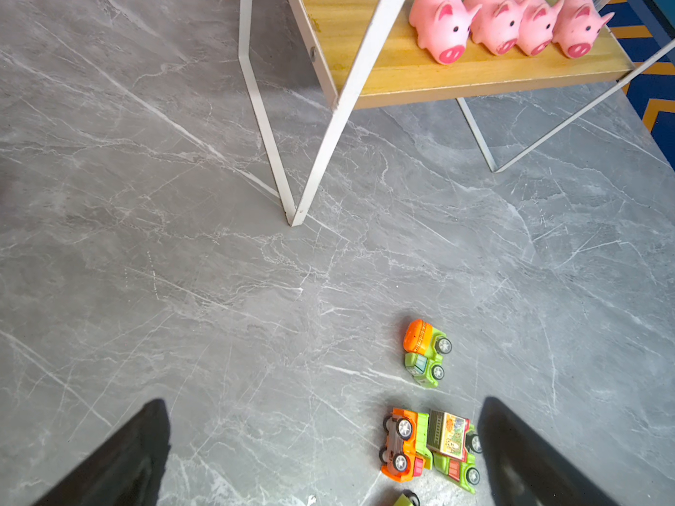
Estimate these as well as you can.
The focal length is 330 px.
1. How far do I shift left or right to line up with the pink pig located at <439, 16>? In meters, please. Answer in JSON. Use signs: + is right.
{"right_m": 0.07}
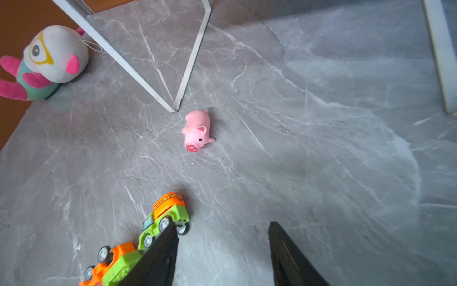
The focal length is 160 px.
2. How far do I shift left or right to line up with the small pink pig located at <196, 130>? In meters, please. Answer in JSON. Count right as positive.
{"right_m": -0.03}
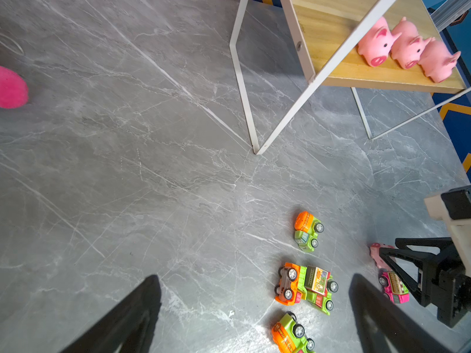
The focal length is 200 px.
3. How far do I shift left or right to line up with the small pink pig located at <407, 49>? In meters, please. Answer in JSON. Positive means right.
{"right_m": 0.17}
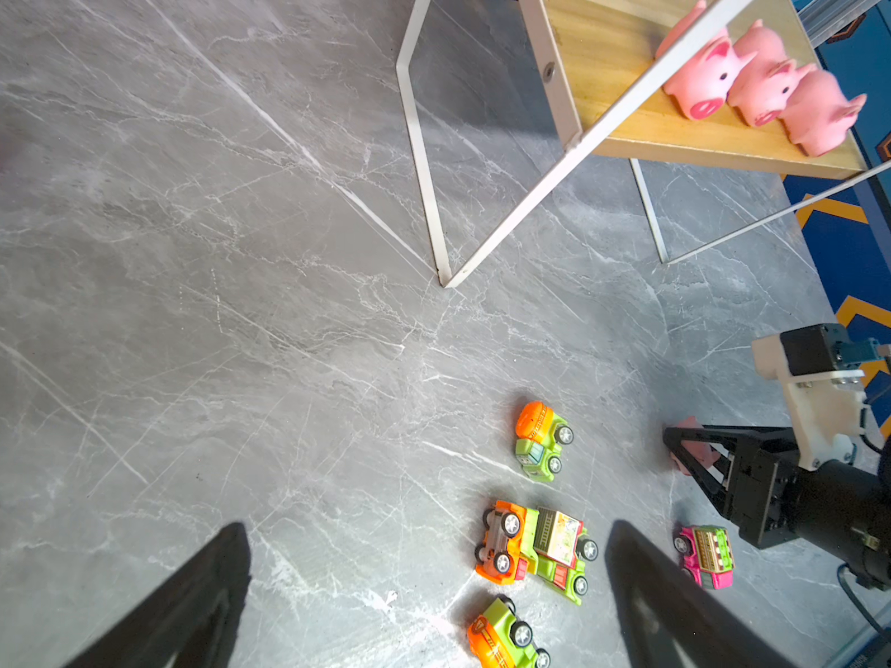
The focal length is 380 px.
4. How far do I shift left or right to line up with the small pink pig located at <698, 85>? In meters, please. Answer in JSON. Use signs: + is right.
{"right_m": 0.13}
